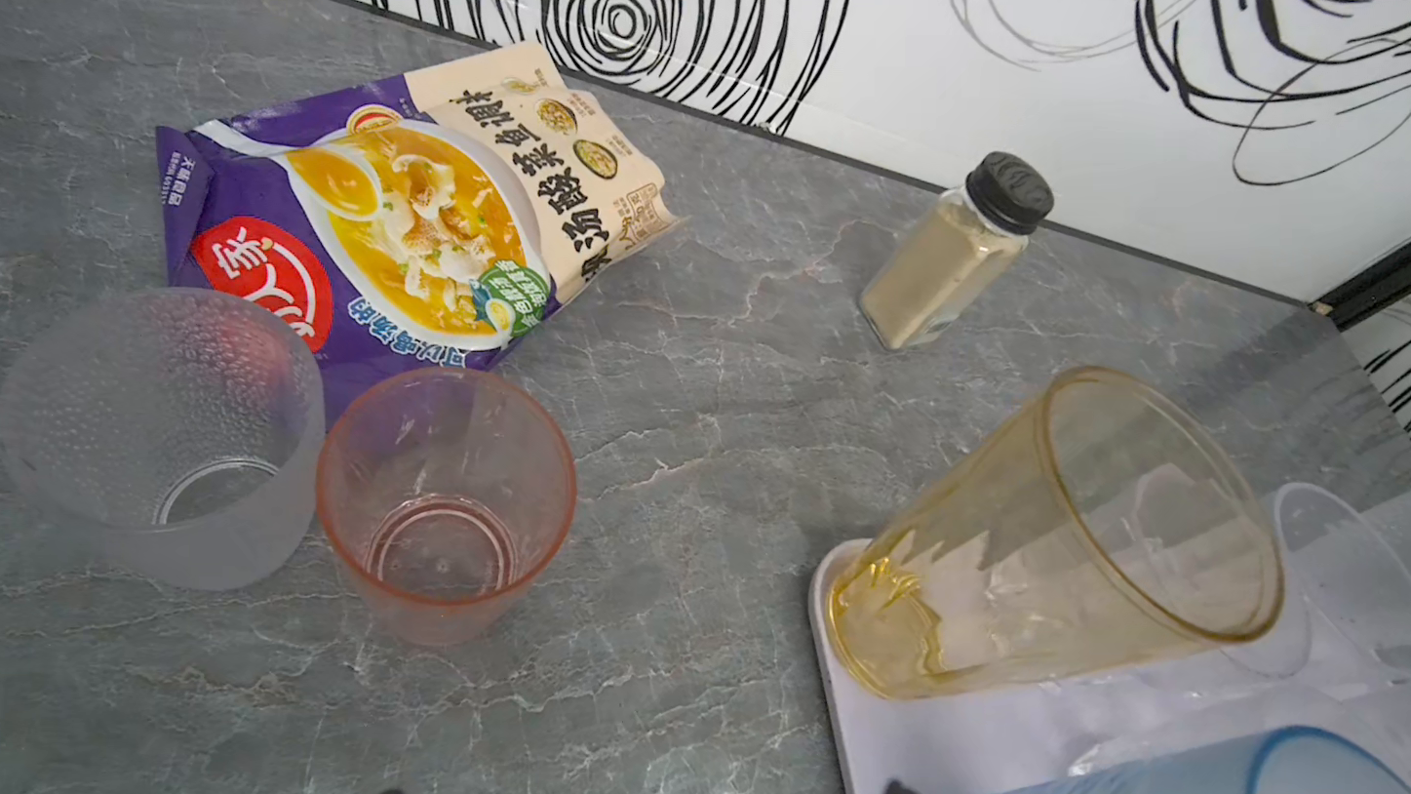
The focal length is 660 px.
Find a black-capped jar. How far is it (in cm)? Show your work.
Position in the image: (952, 255)
Edge pixels: (918, 221), (992, 286)
Apparent span = sqrt((992 - 918)**2 + (286 - 221)**2) = 98 px
Actual span ~ 5.3 cm
Distance = focal length * actual span / apparent span = 660 * 5.3 / 98 = 35.7 cm
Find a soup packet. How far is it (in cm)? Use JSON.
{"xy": [409, 222], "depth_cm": 30.9}
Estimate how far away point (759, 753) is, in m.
0.263
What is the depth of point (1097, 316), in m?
0.501
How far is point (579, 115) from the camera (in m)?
0.361
